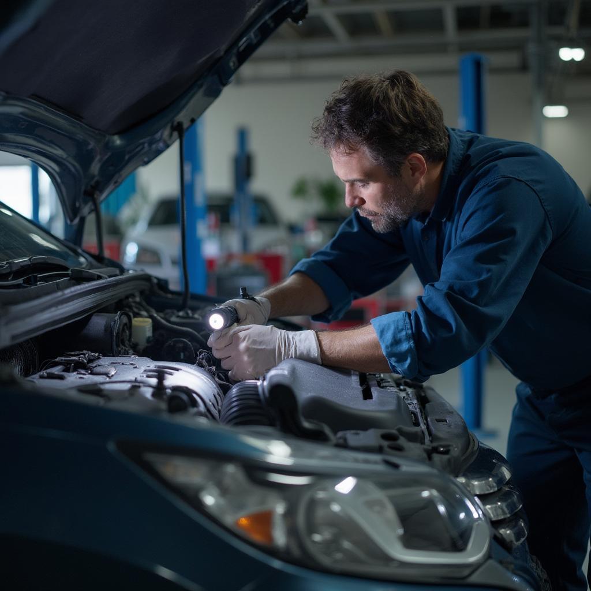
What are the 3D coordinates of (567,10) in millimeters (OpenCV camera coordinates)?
(3856, -4052, 9336)

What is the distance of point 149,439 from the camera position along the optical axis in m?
0.93

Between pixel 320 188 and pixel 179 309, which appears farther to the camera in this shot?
pixel 320 188

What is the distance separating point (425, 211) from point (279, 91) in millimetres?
13769

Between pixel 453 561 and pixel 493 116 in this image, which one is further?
pixel 493 116

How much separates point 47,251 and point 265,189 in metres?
13.6

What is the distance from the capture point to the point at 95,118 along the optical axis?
197 cm

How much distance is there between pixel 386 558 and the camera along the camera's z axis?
0.96 m

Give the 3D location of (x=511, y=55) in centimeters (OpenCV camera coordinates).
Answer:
(450, -499, 1368)

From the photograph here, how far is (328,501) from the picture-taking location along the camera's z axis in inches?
38.2

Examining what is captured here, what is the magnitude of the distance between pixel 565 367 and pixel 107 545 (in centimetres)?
125

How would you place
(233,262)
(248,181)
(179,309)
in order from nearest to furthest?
(179,309)
(233,262)
(248,181)

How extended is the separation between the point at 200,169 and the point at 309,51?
8939 mm

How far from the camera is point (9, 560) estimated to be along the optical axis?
0.95m

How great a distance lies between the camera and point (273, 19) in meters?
2.03

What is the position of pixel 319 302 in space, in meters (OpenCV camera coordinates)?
(0.08, 0.02, 2.16)

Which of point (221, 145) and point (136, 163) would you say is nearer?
point (136, 163)

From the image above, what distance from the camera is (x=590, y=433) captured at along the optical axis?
5.60 ft

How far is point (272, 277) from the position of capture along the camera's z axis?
805cm

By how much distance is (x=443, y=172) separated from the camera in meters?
1.74

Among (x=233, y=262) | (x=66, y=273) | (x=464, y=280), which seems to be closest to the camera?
(x=464, y=280)

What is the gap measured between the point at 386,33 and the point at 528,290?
1205cm

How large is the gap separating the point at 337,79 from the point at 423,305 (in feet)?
45.4
